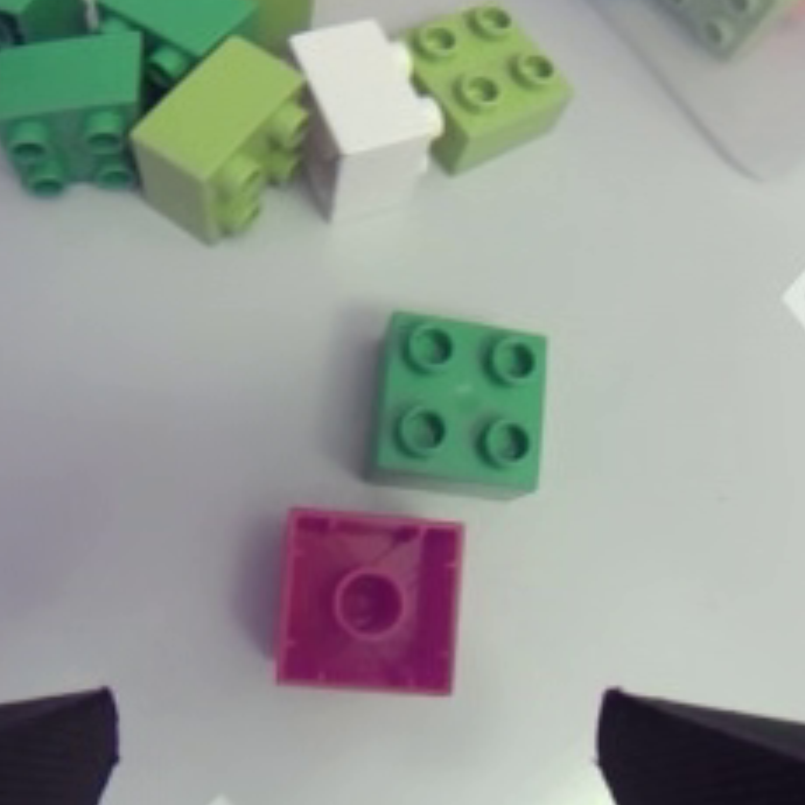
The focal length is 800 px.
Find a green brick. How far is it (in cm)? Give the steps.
Position in the image: (460, 397)
Endpoints: (375, 396), (545, 414)
Span in the image = √((545 − 375)² + (414 − 396)²) = 171 px
Real span ≈ 3.3 cm
Distance from the camera = focal length × real span / span in the image = 800 × 3.3 / 171 = 15.4 cm
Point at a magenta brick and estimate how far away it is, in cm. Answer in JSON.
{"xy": [369, 600], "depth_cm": 14.6}
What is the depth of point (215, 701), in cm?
15.6
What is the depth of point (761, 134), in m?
0.17
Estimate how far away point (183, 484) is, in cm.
16.0
